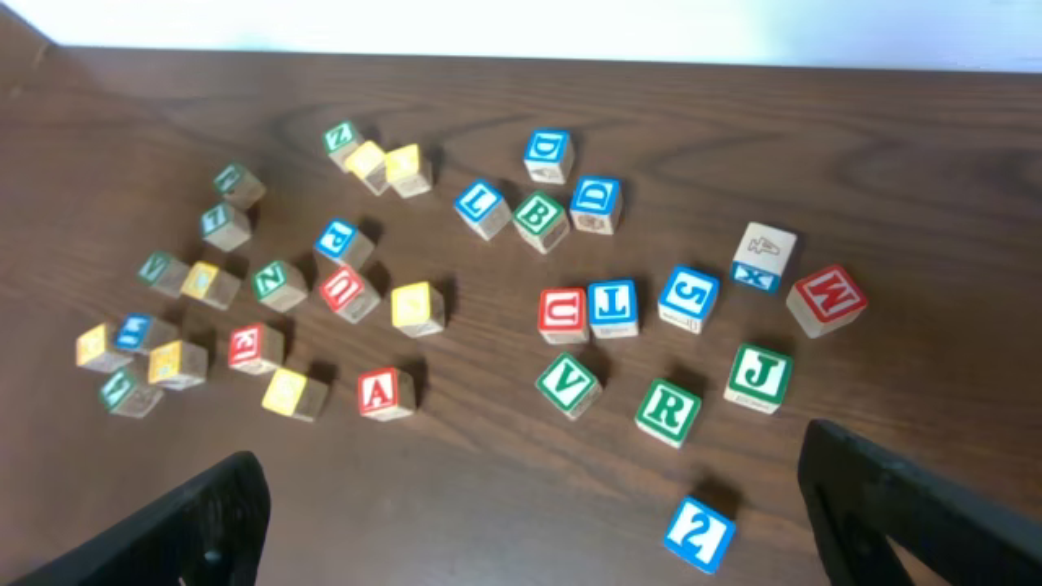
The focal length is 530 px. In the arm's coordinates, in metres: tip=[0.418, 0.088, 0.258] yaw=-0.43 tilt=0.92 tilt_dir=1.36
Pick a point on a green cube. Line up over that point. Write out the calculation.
Green cube: pixel (757, 383)
Spot straight below the gripper: (629, 531)
Error right in the picture: about 0.083 m
Error up in the picture: about 0.079 m
Picture right, in the arm's axes = (cos(yaw), sin(yaw)) = (cos(-0.43), sin(-0.43)) = (0.909, -0.417)
Picture up, in the arm's axes = (-sin(yaw), cos(yaw)) = (0.417, 0.909)
Move = error right * picture right + error up * picture up = 0.083 * (0.909, -0.417) + 0.079 * (0.417, 0.909) = (0.108, 0.037) m
Target = tip + move = (0.418, 0.088) + (0.108, 0.037) = (0.526, 0.125) m
Length of the move = sqrt(0.108^2 + 0.037^2) = 0.114 m
Already lined up (within 0.02 m)? 0.114 >= 0.02, so no
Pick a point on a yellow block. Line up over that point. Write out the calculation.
Yellow block: pixel (287, 384)
Spot straight below the gripper: (629, 531)
Error right in the picture: about -0.242 m
Error up in the picture: about 0.099 m
Picture right, in the arm's axes = (cos(yaw), sin(yaw)) = (cos(-0.43), sin(-0.43)) = (0.909, -0.417)
Picture up, in the arm's axes = (-sin(yaw), cos(yaw)) = (0.417, 0.909)
Move = error right * picture right + error up * picture up = -0.242 * (0.909, -0.417) + 0.099 * (0.417, 0.909) = (-0.179, 0.191) m
Target = tip + move = (0.418, 0.088) + (-0.179, 0.191) = (0.239, 0.279) m
Length of the move = sqrt((-0.179)^2 + 0.191^2) = 0.262 m
Already lined up (within 0.02 m)? 0.262 >= 0.02, so no
